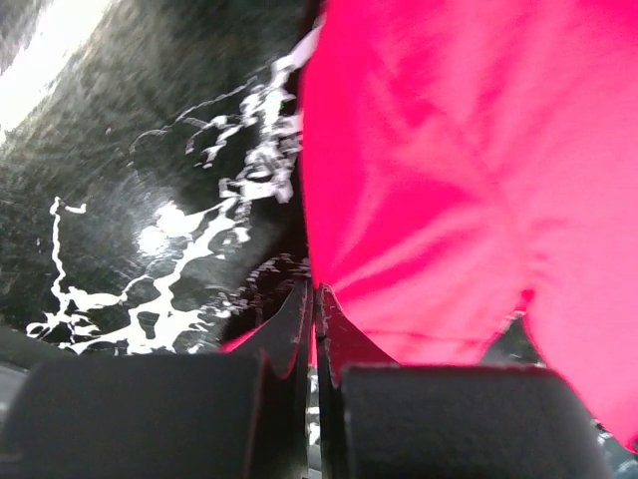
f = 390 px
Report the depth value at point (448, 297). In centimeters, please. 23.1
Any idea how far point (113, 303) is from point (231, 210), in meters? 0.067
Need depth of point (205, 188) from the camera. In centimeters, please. 15.5
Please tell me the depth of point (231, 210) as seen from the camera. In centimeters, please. 16.3
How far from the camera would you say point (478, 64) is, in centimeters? 16.6
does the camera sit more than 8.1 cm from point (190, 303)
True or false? True
